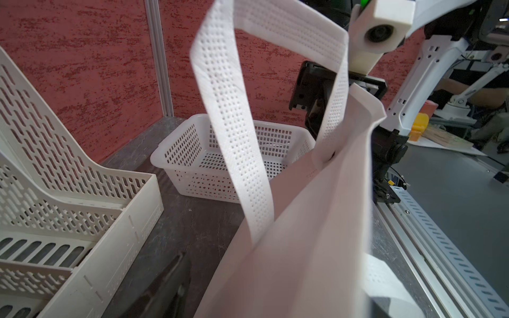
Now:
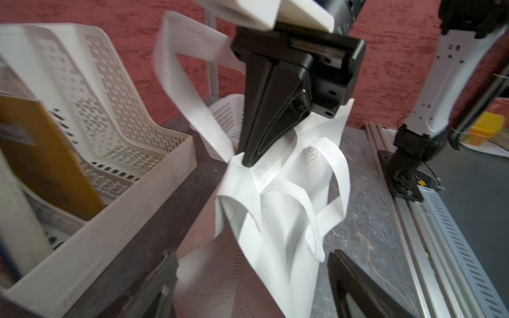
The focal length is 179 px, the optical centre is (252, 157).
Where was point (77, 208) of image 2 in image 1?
out of view
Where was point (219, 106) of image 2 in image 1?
[183, 130]
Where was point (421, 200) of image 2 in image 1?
[399, 201]
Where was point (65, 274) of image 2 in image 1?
out of view
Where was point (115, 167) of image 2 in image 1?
[35, 237]
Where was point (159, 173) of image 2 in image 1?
[114, 240]
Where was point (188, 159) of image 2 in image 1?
[152, 205]
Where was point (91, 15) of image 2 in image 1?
out of view
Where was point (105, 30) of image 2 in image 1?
[0, 40]
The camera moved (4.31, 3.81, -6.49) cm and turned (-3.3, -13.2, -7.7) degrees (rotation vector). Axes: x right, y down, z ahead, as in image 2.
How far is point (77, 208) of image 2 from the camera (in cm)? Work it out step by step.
Match in image 1: out of view, so can't triangulate
Estimated depth ≈ 29.0 cm
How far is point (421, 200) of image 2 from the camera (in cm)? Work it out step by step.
Match in image 1: (399, 201)
Lens distortion: small
Without the rotation = (399, 201) rotated by (3.3, 13.2, 7.7) degrees = (472, 227)
Shift in x = 472 − 421 = 51 px
Pixels from centre = 472 − 252 = 220 px
Depth = (focal length × move right − pixels from centre × move ahead) ÷ shift = (179 × 4.31 − 220 × (-6.49)) ÷ 51 = (771.49 − (-1427.8)) ÷ 51 = 2199.29 ÷ 51 = 43.1 cm
